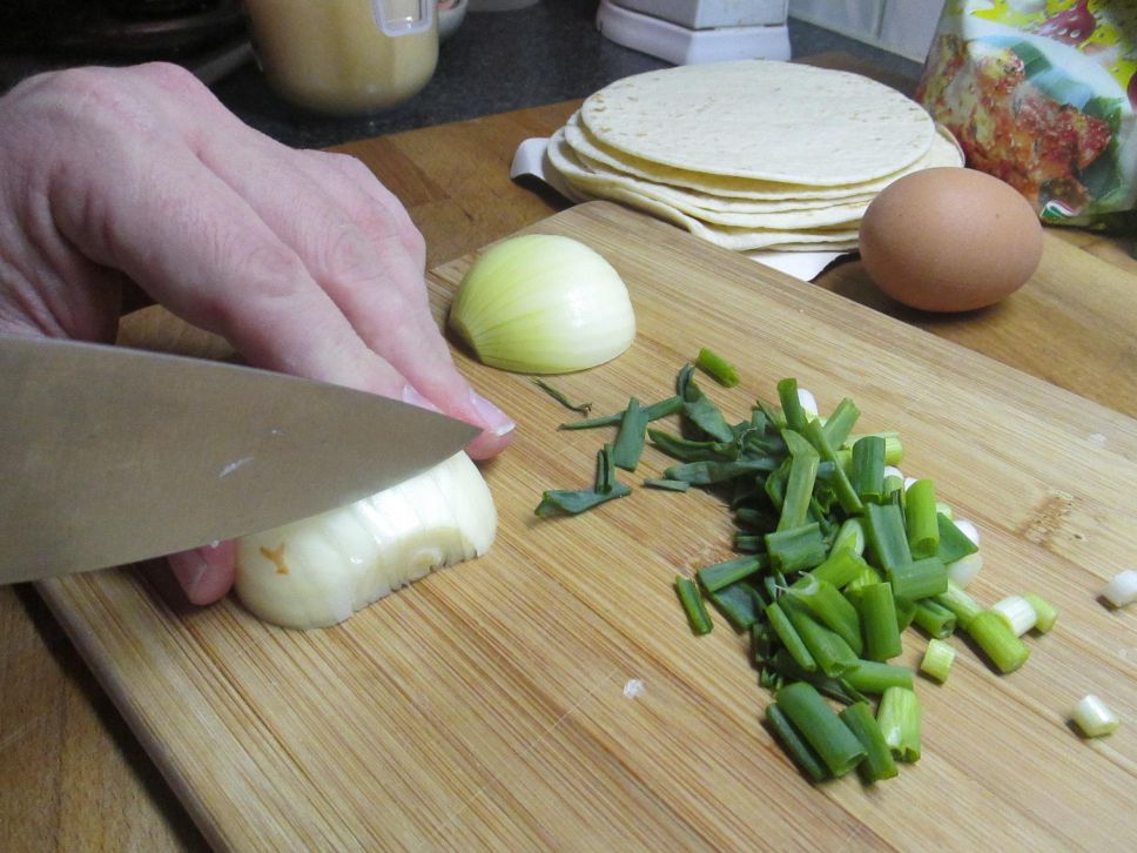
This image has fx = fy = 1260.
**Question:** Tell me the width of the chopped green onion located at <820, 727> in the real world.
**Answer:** Approx. 9 mm

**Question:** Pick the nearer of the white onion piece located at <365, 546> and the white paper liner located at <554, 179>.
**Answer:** The white onion piece

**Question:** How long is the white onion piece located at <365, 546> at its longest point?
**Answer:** Approx. 65 mm

